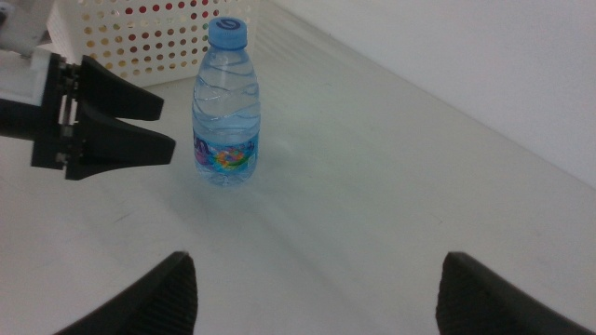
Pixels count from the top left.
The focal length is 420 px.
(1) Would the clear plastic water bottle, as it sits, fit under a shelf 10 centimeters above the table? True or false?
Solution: false
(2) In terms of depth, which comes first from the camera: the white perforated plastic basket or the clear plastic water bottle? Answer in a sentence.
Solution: It looks like the clear plastic water bottle is nearer.
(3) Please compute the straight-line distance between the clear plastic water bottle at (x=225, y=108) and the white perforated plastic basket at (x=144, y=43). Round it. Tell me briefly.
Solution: Around 20 centimeters.
